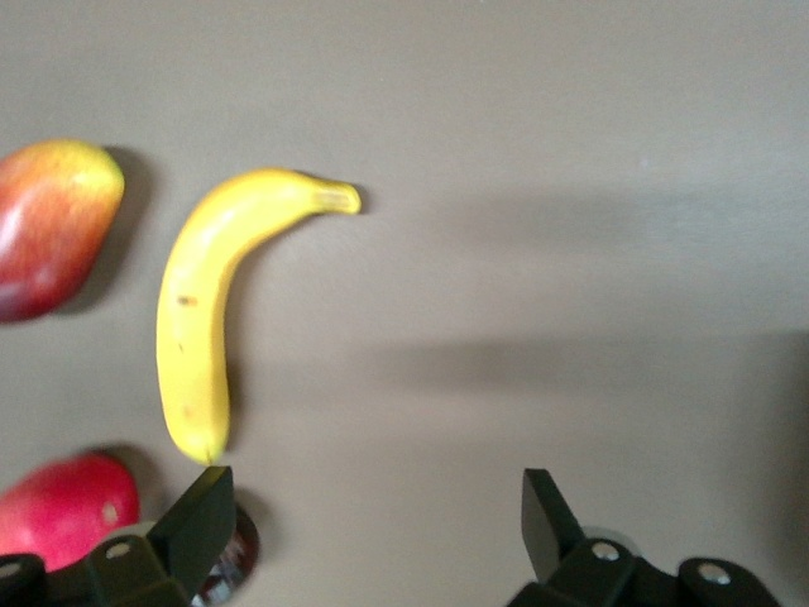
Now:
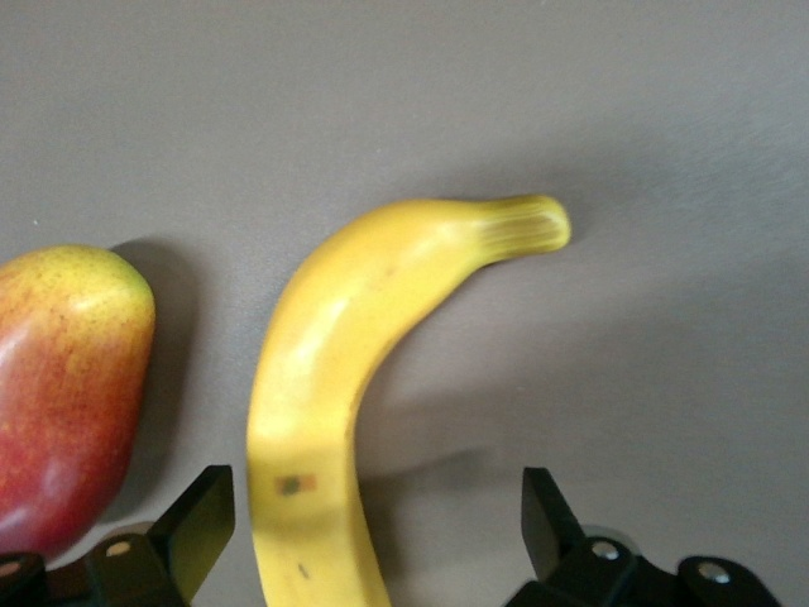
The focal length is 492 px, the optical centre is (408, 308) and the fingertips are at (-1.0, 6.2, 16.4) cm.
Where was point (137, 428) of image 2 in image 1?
[96, 259]
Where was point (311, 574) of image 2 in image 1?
[185, 350]
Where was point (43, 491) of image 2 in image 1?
[34, 277]
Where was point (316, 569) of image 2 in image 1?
[188, 348]
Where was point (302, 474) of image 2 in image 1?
[190, 297]
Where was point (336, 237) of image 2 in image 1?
[234, 179]
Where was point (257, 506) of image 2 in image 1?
[162, 310]
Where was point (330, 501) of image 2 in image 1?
[203, 314]
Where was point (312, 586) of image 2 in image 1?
[184, 357]
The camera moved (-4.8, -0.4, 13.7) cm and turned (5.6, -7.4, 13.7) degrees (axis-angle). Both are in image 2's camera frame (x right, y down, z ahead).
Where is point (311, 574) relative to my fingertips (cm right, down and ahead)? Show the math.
Match in image 1: (185, 350)
Lens distortion: small
Corrected for the turn = (185, 350) rotated by (-5.6, 7.4, -13.7) degrees = (275, 439)
Shift in y = 439 - 574 = -135 px
Pixels from centre = 439 - 308 = 131 px
Depth = (focal length × move down - pixels from centre × move ahead) / shift = (492 × (-0.4) - 131 × 13.7) / (-135) = (-196.8 - 1794.7) / (-135) = -1991.5 / (-135) = 14.8 cm
Right of the camera = (x - centre x) × depth / focal length = (311 - 408) × 14.8 / 492 = -2.9 cm
Down from the camera = (y - centre y) × depth / focal length = (574 - 308) × 14.8 / 492 = 8.0 cm
From the fingertips = (right, down, depth) - fingertips = (-2.9, 8.0, 14.8) - (-1.0, 6.2, 16.4) = (-1.9, 1.8, -1.6) cm
Between the fingers? maybe
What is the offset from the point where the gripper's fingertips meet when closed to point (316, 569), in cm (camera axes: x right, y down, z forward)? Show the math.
Match in image 1: (188, 348)
Lens distortion: small
Corrected for the turn = (188, 348) rotated by (-5.6, 7.4, -13.7) degrees = (277, 436)
Shift in y = 436 - 569 = -133 px
Pixels from centre = 436 - 308 = 128 px
Depth = (focal length × move down - pixels from centre × move ahead) / shift = (492 × (-0.4) - 128 × 13.7) / (-133) = (-196.8 - 1753.6) / (-133) = -1950.4 / (-133) = 14.7 cm
Right of the camera = (x - centre x) × depth / focal length = (316 - 408) × 14.7 / 492 = -2.7 cm
Down from the camera = (y - centre y) × depth / focal length = (569 - 308) × 14.7 / 492 = 7.8 cm
From the fingertips = (right, down, depth) - fingertips = (-2.7, 7.8, 14.7) - (-1.0, 6.2, 16.4) = (-1.7, 1.6, -1.7) cm
Between the fingers? maybe
